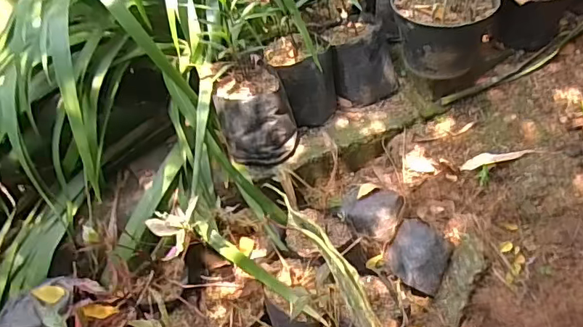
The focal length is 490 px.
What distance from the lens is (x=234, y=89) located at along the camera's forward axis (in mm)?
852

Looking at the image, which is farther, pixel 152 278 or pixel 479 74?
pixel 479 74

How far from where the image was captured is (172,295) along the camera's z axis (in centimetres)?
83.6

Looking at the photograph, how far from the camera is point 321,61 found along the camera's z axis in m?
0.90

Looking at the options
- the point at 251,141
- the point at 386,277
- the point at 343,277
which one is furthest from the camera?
the point at 251,141

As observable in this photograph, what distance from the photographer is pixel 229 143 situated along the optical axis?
868 millimetres

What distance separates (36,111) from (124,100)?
24.3cm

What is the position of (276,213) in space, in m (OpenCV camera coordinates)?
(-0.025, 0.085, 0.840)

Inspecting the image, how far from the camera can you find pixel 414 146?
0.92 meters

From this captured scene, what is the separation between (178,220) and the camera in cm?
71.4

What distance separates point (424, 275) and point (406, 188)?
192 millimetres

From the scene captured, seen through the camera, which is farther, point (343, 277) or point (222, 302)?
point (222, 302)

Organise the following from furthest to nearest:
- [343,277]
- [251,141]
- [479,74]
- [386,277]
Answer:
[479,74]
[251,141]
[386,277]
[343,277]

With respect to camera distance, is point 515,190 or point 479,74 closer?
point 515,190

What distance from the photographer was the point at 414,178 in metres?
0.91

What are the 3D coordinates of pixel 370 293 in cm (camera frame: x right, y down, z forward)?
(12.2, 19.9, 74.8)

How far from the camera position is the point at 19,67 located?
2.432 feet

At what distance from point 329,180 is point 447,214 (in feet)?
0.74

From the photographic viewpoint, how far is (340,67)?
938mm

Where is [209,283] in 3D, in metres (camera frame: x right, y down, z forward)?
(-0.135, 0.200, 0.832)

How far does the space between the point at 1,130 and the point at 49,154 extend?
0.07 m

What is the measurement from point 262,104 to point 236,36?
0.398ft

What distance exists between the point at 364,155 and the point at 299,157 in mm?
142
